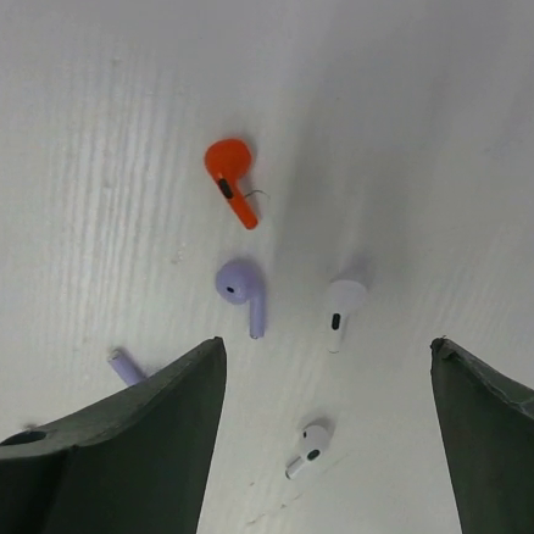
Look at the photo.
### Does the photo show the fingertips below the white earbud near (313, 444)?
no

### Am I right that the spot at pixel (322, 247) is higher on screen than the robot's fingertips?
yes

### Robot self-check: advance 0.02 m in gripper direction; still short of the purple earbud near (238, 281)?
yes

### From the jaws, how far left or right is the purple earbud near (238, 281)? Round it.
left 3 cm

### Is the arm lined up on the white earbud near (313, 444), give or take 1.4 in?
no

